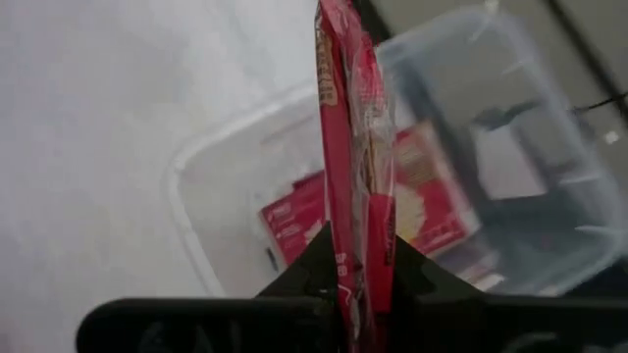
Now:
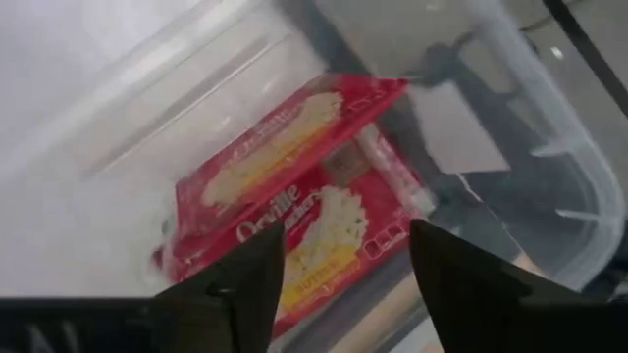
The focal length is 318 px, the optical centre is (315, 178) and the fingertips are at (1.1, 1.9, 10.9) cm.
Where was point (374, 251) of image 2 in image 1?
[427, 241]
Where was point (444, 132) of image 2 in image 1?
[496, 165]
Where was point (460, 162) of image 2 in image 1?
[506, 188]
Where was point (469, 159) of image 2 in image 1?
[514, 186]
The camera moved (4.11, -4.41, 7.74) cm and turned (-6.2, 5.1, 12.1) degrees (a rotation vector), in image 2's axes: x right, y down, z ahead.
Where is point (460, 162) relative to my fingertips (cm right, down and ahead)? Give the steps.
In image 1: (506, 188)
Lens distortion: small
With the camera's turn undone = (506, 188) rotated by (6.2, -5.1, -12.1) degrees = (465, 118)
Parallax in y = 118 - 162 = -44 px
Pixels from centre = 118 - 178 = -60 px
Depth = (focal length * move down - pixels from centre * move ahead) / parallax = (318 * (-4.41) - (-60) * 7.74) / (-44) = (-1402.38 - (-464.4)) / (-44) = -937.98 / (-44) = 21.3 cm
Right of the camera = (x - centre x) * depth / focal length = (460 - 315) * 21.3 / 318 = 9.7 cm
Down from the camera = (y - centre y) * depth / focal length = (162 - 178) * 21.3 / 318 = -1.1 cm
Offset = (right, down, depth) - fingertips = (9.7, -1.1, 21.3) - (1.1, 1.9, 10.9) = (8.6, -3.0, 10.4) cm
Between the fingers? no
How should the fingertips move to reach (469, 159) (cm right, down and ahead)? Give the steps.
In image 1: (514, 186)
Lens distortion: small
With the camera's turn undone = (514, 186) rotated by (6.2, -5.1, -12.1) degrees = (472, 115)
Parallax in y = 115 - 159 = -44 px
Pixels from centre = 115 - 178 = -63 px
Depth = (focal length * move down - pixels from centre * move ahead) / parallax = (318 * (-4.41) - (-63) * 7.74) / (-44) = (-1402.38 - (-487.62)) / (-44) = -914.76 / (-44) = 20.8 cm
Right of the camera = (x - centre x) * depth / focal length = (469 - 315) * 20.8 / 318 = 10.1 cm
Down from the camera = (y - centre y) * depth / focal length = (159 - 178) * 20.8 / 318 = -1.2 cm
Offset = (right, down, depth) - fingertips = (10.1, -1.2, 20.8) - (1.1, 1.9, 10.9) = (9.0, -3.1, 9.9) cm
Between the fingers? no
